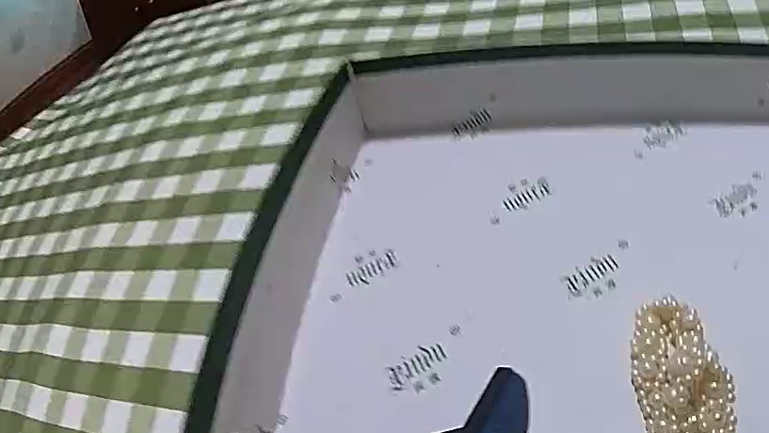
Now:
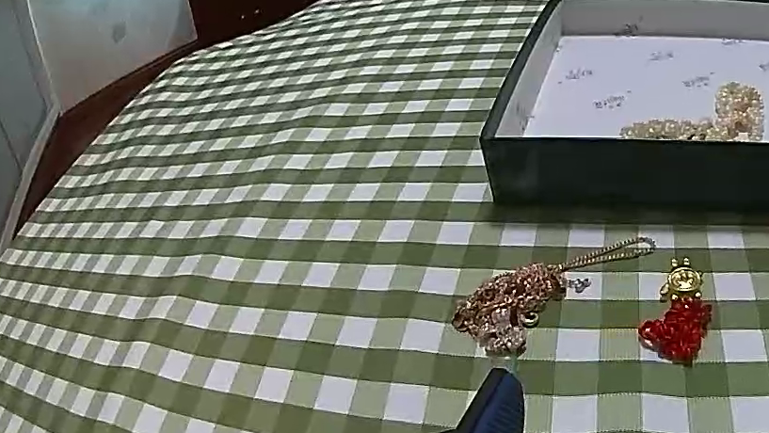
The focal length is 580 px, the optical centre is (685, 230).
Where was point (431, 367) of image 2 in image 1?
out of view
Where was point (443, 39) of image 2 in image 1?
[206, 149]
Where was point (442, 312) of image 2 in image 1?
out of view
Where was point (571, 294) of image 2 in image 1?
out of view
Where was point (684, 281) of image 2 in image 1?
out of view
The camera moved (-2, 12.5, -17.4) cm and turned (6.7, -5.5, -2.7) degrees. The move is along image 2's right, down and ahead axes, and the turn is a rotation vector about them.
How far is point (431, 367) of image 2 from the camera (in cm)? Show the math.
Same point in image 1: out of view, so can't triangulate
Estimated depth ≈ 18.3 cm
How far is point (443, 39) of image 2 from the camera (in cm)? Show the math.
Same point in image 1: (206, 149)
Lens distortion: too large to triangulate
Estimated depth ≈ 40.4 cm
